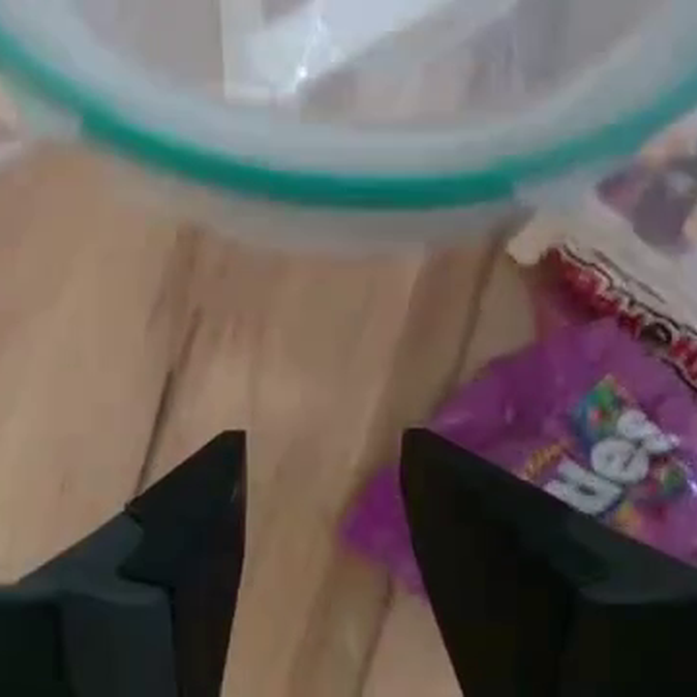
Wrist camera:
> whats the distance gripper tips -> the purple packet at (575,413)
0.081 m
